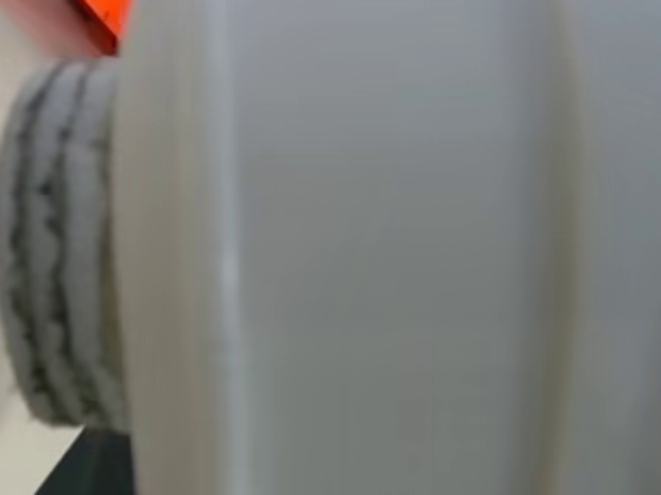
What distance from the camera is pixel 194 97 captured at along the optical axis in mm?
52

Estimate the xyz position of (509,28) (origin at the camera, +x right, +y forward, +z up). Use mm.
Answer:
(11, 54, 14)

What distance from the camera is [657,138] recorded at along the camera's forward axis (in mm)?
53

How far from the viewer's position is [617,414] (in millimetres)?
55

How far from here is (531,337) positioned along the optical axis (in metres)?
0.054

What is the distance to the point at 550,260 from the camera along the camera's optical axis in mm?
53

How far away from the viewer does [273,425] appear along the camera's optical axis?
0.053m

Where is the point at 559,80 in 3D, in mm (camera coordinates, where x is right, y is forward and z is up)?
(14, 53, 10)

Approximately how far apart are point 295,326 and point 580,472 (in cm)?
2.1

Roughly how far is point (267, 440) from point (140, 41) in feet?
0.090

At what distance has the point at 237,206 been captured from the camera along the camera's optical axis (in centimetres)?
5.1

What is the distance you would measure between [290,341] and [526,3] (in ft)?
0.084

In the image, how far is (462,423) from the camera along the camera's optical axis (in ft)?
0.178

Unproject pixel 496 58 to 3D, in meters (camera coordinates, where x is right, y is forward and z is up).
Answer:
(0.010, 0.054, 0.012)

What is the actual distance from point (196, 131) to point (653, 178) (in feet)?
0.091

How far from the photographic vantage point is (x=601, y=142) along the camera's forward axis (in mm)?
53
